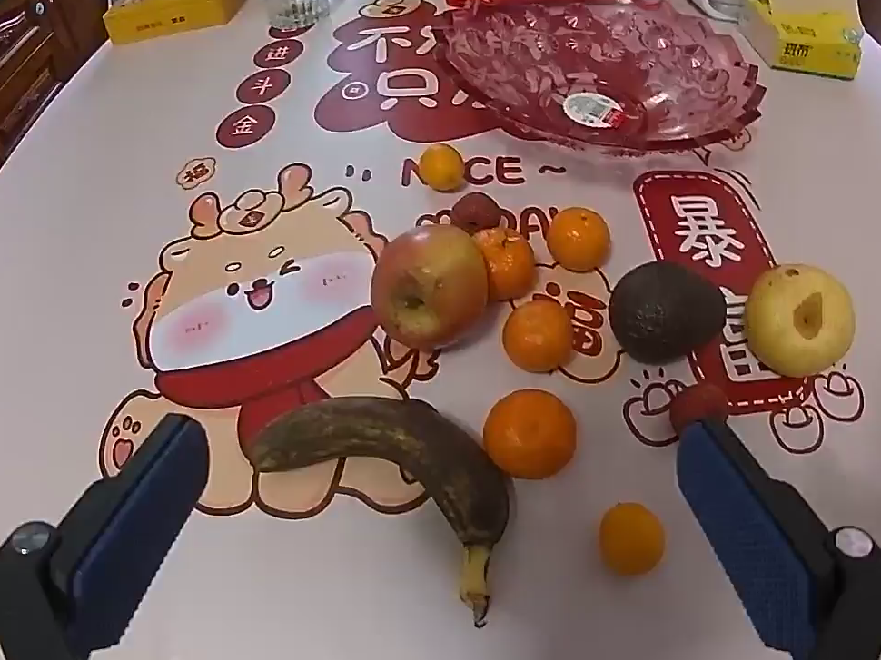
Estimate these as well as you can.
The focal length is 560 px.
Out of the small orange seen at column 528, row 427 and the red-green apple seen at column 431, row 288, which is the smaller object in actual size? The small orange
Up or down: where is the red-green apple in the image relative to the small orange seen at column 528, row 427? Up
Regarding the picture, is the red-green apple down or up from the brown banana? Up
